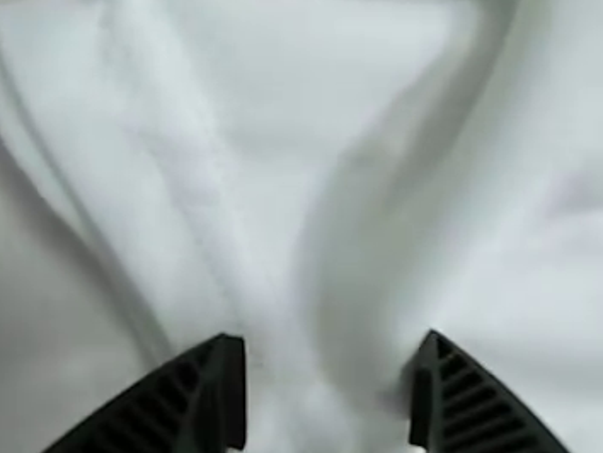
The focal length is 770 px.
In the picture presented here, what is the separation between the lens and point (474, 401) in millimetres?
105

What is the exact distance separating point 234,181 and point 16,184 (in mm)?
36

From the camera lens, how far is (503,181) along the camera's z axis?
125 mm

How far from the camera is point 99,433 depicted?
0.314 ft

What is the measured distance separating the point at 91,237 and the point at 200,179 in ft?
0.064

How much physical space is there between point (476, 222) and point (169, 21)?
0.058m

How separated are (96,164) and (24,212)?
20mm

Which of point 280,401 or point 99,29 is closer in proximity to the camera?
point 99,29

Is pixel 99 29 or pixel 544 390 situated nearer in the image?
pixel 99 29

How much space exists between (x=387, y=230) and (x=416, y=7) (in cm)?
3.7

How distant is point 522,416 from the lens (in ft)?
0.331

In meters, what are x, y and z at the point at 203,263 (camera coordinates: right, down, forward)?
(-0.016, 0.006, 0.128)

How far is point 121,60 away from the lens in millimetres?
108

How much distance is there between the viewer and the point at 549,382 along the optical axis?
150mm

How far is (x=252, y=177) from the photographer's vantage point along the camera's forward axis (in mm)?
126

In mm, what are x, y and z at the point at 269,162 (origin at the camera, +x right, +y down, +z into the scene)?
(-5, -10, 126)

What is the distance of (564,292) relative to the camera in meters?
0.141

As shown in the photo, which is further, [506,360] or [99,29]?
[506,360]

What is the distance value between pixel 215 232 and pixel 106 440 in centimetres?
4.2

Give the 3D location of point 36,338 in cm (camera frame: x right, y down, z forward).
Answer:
(-4.6, 1.9, 13.2)

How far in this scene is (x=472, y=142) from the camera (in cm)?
12.3
